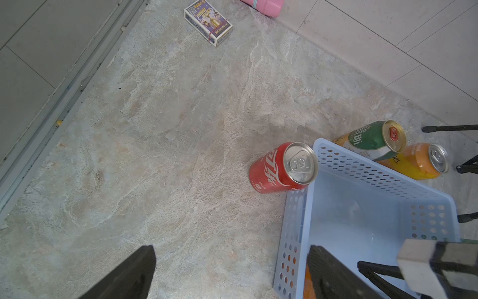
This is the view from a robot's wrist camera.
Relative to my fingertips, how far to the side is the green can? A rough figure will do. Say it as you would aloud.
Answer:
Right by twenty-five centimetres
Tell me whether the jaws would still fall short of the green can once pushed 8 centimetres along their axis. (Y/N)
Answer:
Y
